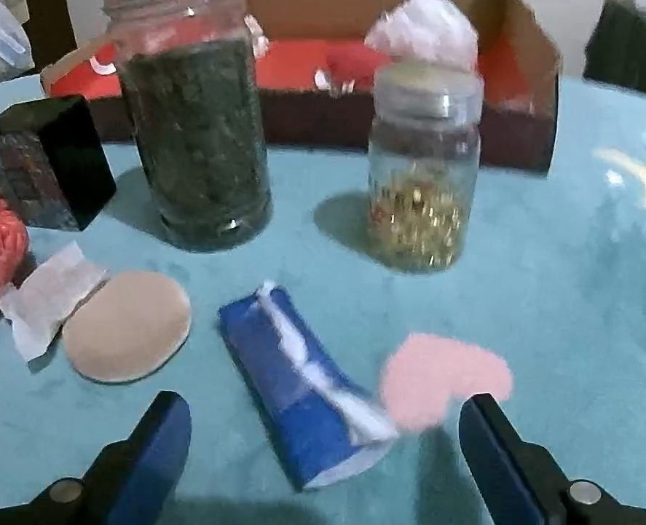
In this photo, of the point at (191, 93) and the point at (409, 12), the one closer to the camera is the point at (191, 93).
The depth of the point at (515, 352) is fifteen centimetres.
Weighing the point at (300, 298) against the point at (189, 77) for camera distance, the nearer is the point at (189, 77).
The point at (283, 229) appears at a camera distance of twenty-one centimetres.
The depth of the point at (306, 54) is forty-one centimetres.
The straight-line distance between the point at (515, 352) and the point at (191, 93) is fifteen centimetres.
